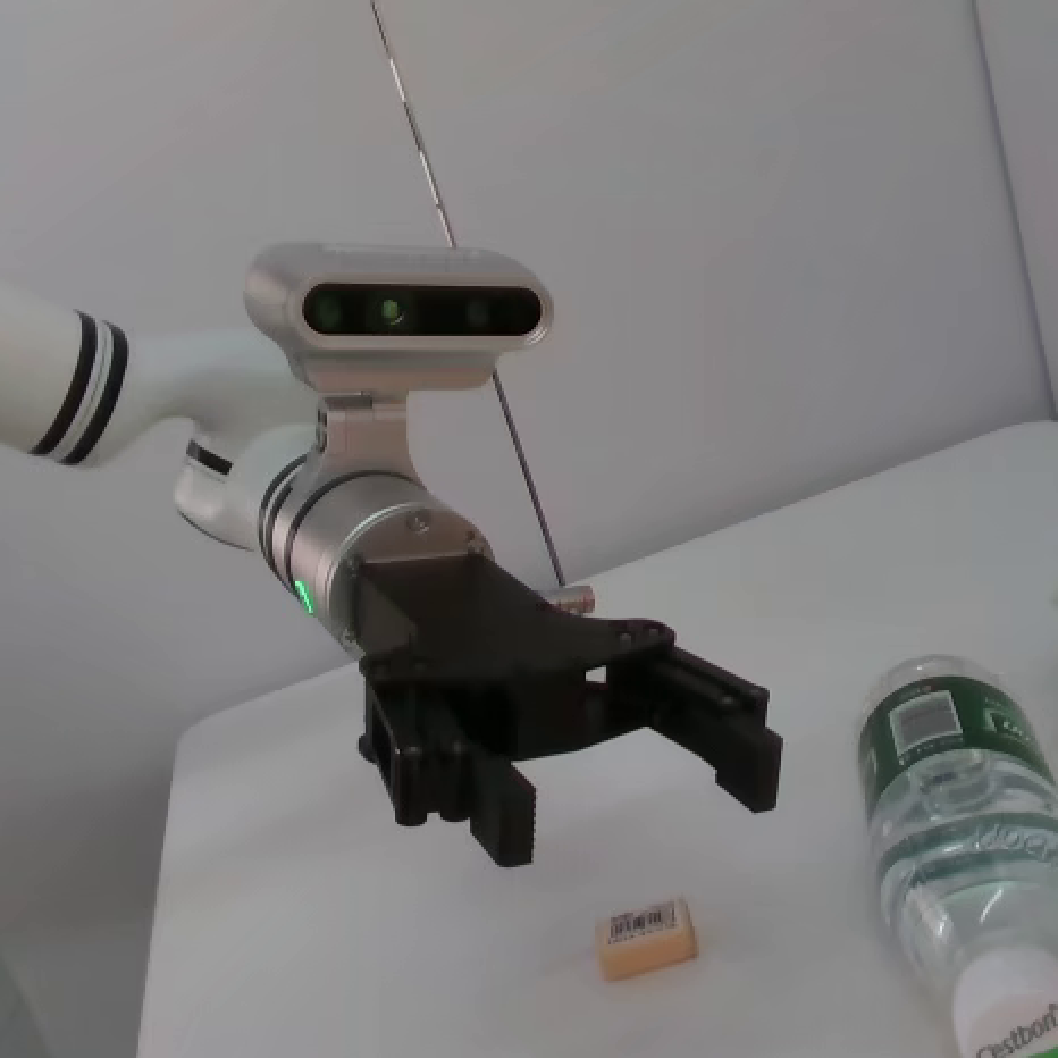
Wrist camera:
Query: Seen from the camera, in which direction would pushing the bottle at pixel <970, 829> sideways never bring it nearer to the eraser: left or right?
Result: right
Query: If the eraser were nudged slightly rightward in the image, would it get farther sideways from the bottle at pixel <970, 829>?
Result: no
